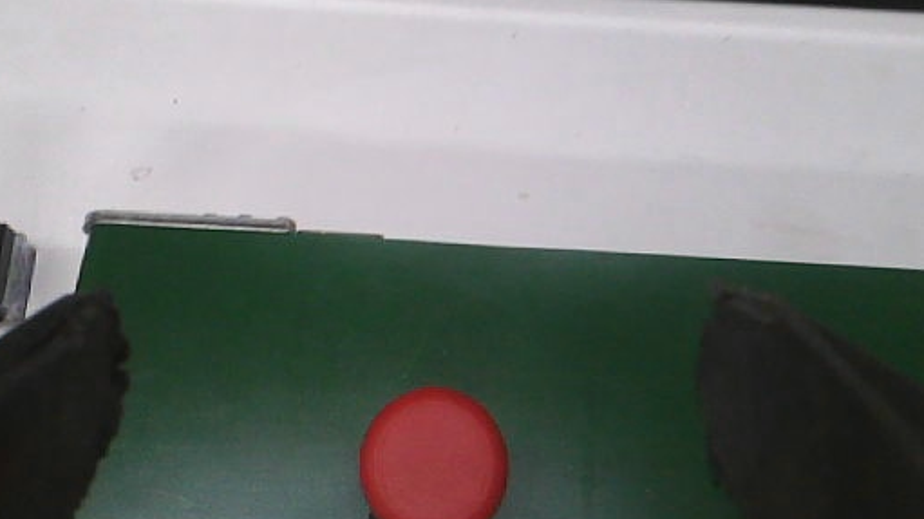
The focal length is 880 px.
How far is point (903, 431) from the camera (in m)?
0.07
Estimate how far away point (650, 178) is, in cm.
41.2
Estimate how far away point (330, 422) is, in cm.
29.7
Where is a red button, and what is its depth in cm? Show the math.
Location: (433, 460)
Opposite edges: (360, 466), (507, 466)
Span in the image = 507 - 360 = 147 px
True span ≈ 3.8 cm
Depth = focal length · true span / span in the image = 880 · 3.8 / 147 = 22.7 cm
